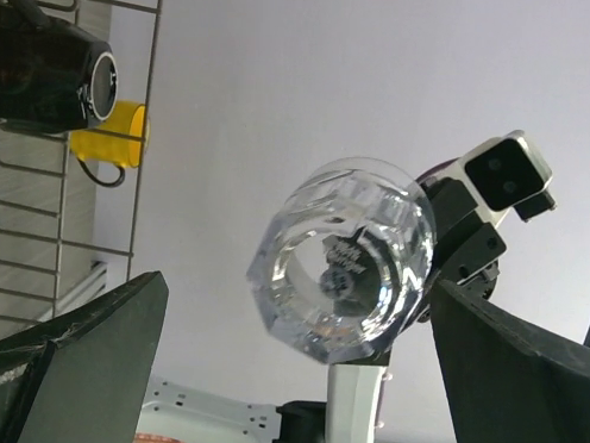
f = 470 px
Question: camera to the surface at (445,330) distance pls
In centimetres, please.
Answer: 13.1 cm.

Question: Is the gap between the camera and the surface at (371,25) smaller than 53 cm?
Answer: Nope.

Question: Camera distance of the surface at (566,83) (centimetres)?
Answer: 75.8 cm.

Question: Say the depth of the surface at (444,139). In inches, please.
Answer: 30.9 in.

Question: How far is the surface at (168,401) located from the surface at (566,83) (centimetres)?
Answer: 77.3 cm.

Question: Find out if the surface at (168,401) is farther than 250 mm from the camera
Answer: Yep.

